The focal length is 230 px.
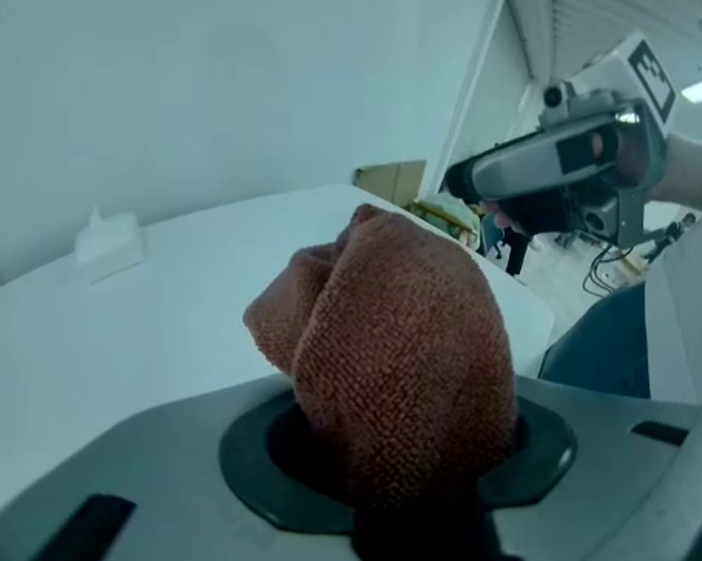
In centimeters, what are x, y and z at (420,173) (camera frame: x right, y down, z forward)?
(39.0, -62.1, 121.0)

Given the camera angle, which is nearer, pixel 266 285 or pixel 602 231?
pixel 602 231

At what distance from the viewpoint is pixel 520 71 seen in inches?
73.27

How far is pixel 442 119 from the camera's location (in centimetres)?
105.1

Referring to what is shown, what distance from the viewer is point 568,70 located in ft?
5.588

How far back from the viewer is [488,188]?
10.5cm

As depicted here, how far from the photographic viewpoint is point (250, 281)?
12.89 inches

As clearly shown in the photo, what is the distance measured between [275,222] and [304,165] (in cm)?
32.9

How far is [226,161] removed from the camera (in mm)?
489

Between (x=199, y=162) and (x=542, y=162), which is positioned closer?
(x=542, y=162)

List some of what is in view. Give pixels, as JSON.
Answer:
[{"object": "reddish-brown cloth", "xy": [397, 338]}]

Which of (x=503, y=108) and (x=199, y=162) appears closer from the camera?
(x=199, y=162)

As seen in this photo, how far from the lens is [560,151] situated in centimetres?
8.2

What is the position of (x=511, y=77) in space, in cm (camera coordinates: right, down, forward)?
(185.7, -244.6, 174.9)

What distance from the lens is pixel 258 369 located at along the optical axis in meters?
0.243

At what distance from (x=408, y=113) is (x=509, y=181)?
1014 millimetres

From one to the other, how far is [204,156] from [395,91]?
718 mm

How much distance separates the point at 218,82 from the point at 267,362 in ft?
1.759
